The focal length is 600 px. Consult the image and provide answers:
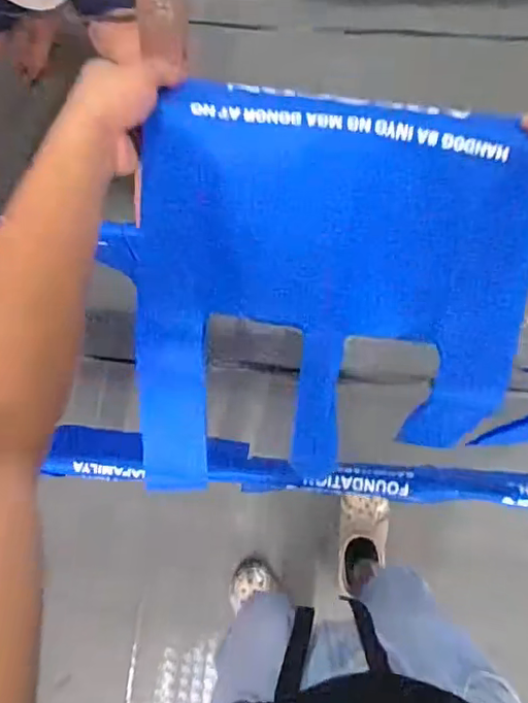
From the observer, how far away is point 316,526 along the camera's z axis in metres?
1.374

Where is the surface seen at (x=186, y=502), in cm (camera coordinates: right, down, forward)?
(-17.9, 34.8, 137.6)

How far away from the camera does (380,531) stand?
4.308 feet

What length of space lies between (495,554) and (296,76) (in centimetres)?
143.9

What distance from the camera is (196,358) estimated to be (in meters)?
0.488

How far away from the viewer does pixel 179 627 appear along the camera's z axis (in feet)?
4.388

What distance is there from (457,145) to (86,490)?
1.085 metres

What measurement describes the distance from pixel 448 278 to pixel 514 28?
1.474 meters

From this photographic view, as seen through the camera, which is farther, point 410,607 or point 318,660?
point 410,607

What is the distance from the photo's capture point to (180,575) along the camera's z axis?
4.424ft

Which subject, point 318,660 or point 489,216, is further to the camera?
point 318,660

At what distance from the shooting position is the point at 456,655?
63.9 cm

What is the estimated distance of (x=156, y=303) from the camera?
47.7 centimetres

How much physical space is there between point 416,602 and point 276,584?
0.558 metres

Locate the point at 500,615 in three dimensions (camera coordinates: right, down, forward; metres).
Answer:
(0.593, 0.663, 1.469)

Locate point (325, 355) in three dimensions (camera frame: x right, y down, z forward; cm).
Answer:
(5.0, 0.3, 48.2)

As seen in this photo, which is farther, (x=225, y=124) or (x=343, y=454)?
(x=343, y=454)

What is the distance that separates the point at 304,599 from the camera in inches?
52.49

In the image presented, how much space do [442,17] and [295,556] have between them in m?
1.461

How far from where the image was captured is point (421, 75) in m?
1.755

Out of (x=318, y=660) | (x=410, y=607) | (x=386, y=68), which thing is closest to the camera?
(x=318, y=660)

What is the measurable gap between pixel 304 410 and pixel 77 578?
3.349 feet

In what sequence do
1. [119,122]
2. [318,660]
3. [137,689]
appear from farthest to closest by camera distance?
[137,689] → [318,660] → [119,122]
